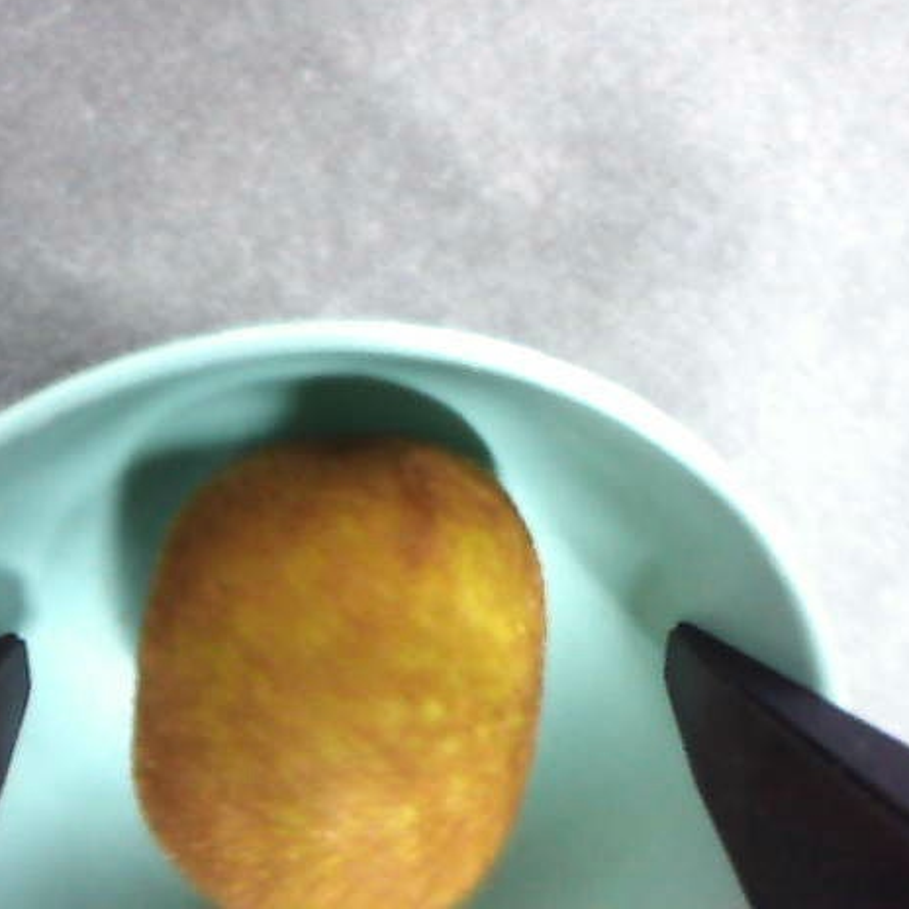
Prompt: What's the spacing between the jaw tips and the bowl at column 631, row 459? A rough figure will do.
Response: approx 0.05 m

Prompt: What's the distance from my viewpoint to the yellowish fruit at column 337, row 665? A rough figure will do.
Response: It's roughly 0.11 m from the lens.

